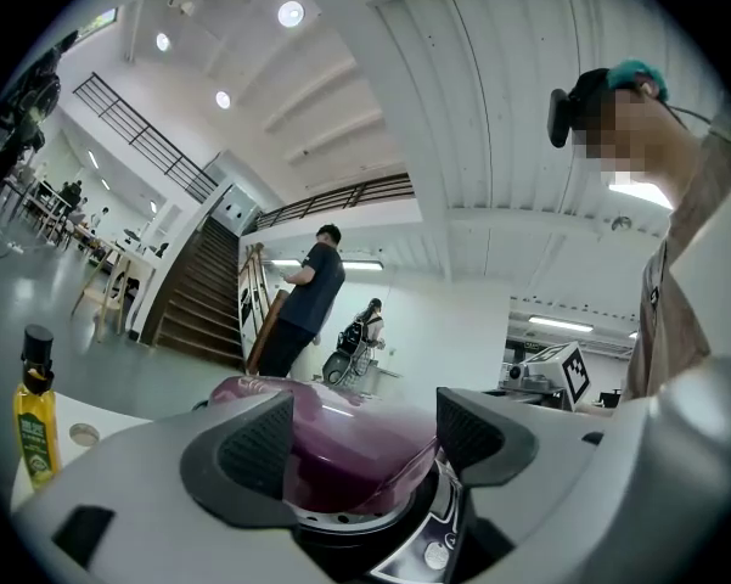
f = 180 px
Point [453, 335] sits 247 cm from the camera.
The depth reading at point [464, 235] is 215 cm.
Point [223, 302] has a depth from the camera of 274 cm.
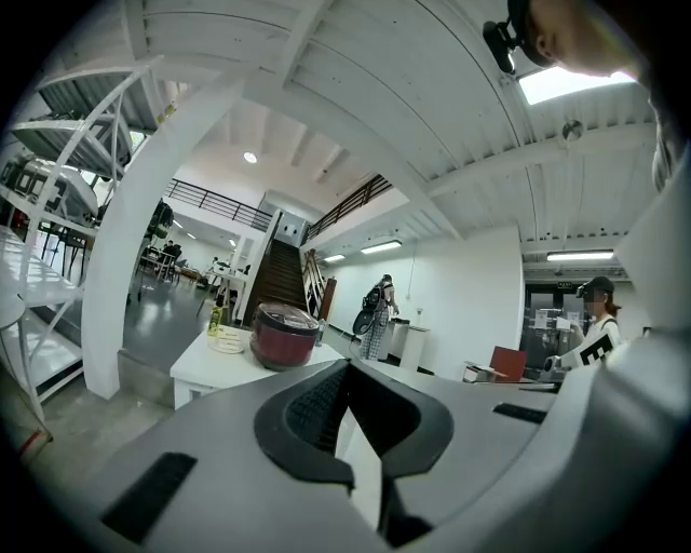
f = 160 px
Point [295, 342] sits 54 cm from the camera.
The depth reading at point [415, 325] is 283 cm.
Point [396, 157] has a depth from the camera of 154 cm.
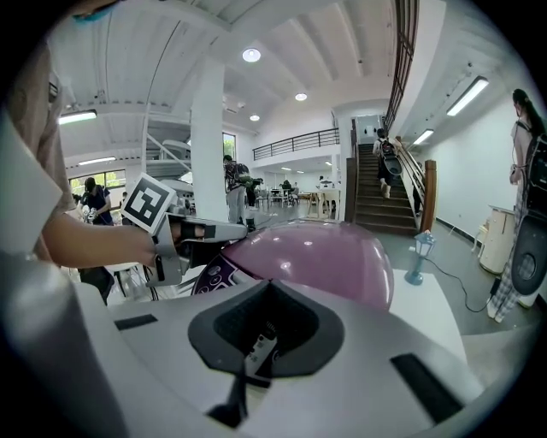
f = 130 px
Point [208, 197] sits 114 cm from the camera.
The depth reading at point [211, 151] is 108 cm.
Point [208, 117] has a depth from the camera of 99 cm.
